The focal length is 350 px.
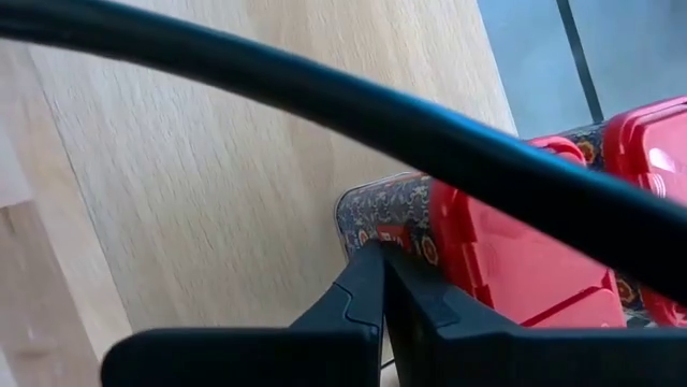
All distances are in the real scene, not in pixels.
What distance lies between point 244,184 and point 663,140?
0.140 m

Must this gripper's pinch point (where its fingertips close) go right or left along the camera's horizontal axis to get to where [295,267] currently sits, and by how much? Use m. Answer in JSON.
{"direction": "left", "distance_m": 0.033}

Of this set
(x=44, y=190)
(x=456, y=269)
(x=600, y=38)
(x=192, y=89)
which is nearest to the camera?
(x=456, y=269)

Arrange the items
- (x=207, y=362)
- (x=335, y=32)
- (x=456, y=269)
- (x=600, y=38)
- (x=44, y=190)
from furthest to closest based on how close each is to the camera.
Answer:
(x=600, y=38) → (x=44, y=190) → (x=335, y=32) → (x=456, y=269) → (x=207, y=362)

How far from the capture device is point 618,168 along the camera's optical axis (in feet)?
0.318

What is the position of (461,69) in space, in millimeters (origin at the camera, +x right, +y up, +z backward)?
(57, 65, -178)

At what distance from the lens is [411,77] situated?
16.8 cm

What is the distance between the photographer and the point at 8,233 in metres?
0.228

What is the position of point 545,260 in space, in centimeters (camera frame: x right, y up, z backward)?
(4.8, -1.6, -8.4)

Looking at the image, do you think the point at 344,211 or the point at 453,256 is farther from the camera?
the point at 344,211

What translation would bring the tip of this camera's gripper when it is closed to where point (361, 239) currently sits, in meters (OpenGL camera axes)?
(-0.006, 0.002, -0.021)

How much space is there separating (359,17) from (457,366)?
154 mm

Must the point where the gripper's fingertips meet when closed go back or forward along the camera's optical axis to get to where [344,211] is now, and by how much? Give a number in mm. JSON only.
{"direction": "forward", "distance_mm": 35}

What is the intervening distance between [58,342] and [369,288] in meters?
0.271

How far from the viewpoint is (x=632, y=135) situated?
9.8 cm

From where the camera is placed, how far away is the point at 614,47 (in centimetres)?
165.4

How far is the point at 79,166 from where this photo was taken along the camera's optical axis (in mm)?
122

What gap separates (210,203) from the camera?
0.135 meters

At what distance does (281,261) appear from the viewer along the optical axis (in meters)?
0.143

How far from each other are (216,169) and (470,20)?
14.9cm

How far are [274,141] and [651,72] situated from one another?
2.292 metres

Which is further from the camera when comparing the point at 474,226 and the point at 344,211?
the point at 344,211

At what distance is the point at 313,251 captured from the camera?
0.147 meters

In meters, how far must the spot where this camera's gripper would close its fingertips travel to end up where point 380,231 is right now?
0.008

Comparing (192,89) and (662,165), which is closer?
(662,165)

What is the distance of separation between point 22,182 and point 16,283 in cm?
6.7

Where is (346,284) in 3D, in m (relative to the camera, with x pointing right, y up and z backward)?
(-0.001, -0.019, -0.075)
